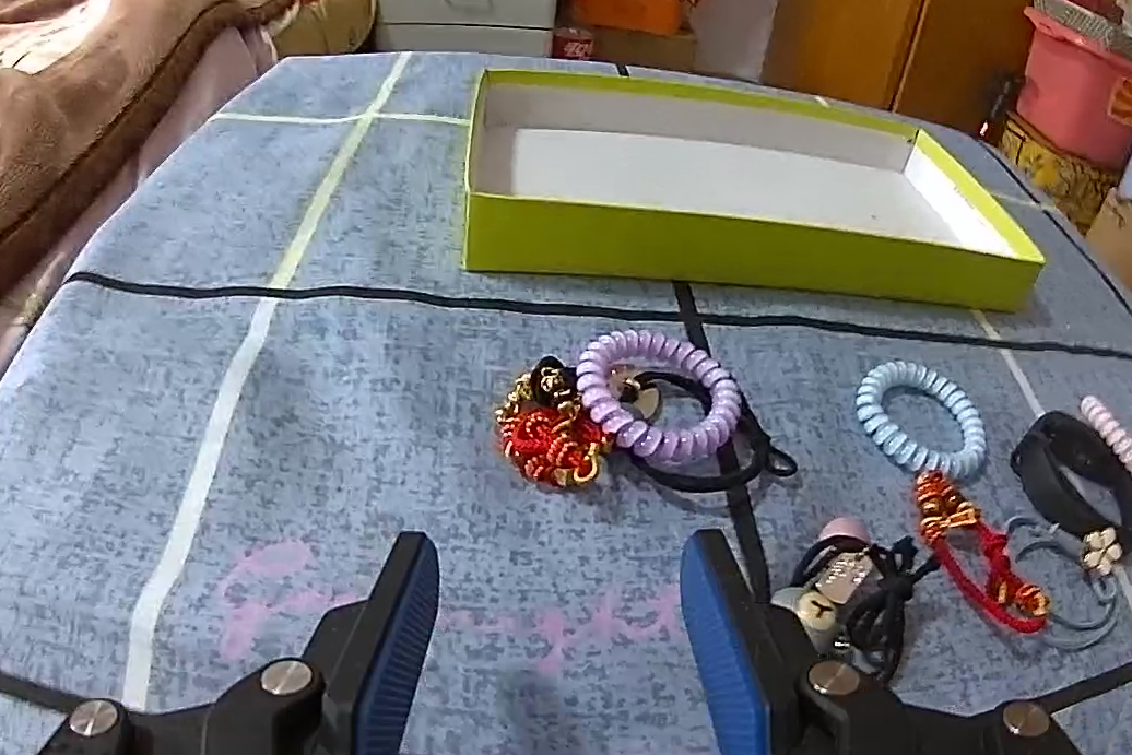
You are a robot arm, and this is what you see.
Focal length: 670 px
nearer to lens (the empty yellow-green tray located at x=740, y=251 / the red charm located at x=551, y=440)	red charm
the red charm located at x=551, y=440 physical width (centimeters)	3
